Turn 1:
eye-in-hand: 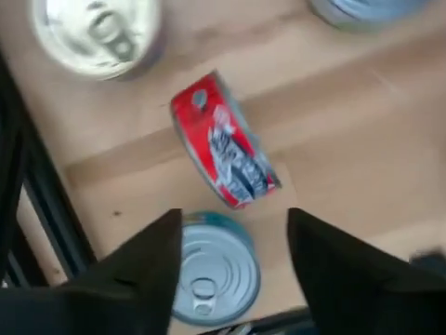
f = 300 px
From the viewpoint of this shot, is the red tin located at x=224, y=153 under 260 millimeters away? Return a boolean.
true
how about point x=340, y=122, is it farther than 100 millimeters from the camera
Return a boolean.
true
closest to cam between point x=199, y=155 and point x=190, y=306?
point x=199, y=155
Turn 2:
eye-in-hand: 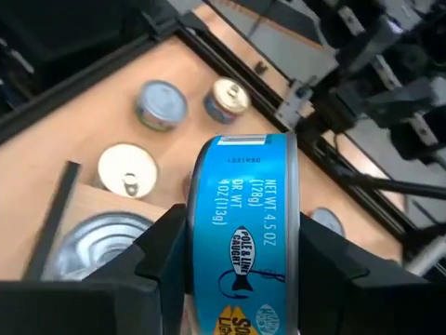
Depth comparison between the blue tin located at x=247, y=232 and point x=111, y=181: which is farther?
point x=111, y=181
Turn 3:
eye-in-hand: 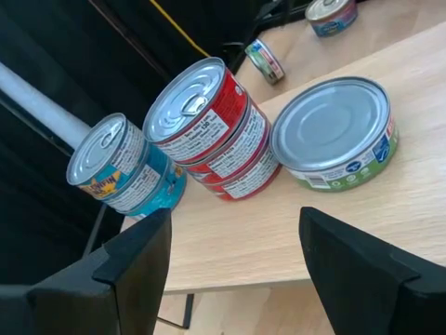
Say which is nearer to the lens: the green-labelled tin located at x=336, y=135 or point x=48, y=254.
the green-labelled tin located at x=336, y=135
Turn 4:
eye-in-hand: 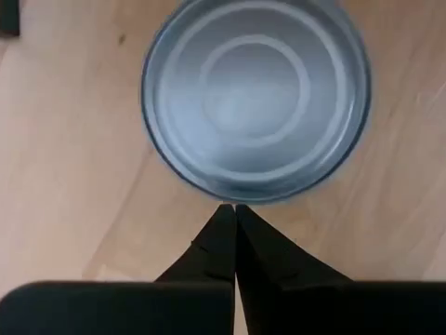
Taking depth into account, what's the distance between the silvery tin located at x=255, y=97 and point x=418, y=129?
80 millimeters
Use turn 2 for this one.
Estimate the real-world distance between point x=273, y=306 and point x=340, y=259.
27 millimeters
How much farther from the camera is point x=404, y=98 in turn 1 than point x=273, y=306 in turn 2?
158 millimeters
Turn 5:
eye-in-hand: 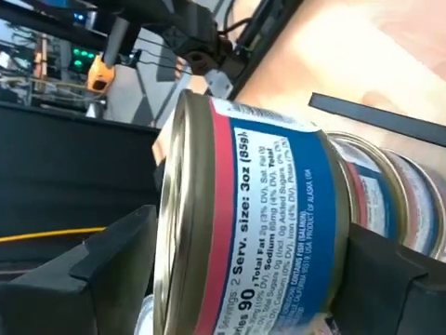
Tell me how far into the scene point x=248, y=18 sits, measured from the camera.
565 millimeters
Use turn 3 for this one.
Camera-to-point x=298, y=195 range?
244 millimeters
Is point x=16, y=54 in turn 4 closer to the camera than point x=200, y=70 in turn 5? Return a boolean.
true
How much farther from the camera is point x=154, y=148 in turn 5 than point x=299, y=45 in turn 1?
648 millimeters
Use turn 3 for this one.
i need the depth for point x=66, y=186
1291 millimeters
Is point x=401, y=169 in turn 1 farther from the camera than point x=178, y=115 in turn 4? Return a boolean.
true
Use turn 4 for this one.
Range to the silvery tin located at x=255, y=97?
136 millimeters
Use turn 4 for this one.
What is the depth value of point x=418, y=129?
148 millimeters
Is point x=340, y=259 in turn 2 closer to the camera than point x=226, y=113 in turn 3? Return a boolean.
true
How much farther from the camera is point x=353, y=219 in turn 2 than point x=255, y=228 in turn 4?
628 millimeters
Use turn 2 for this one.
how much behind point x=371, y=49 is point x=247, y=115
360 millimeters
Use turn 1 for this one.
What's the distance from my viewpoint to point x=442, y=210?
259 millimeters
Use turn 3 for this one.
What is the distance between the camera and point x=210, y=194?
306 millimeters
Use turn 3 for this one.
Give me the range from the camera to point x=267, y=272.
224 millimeters
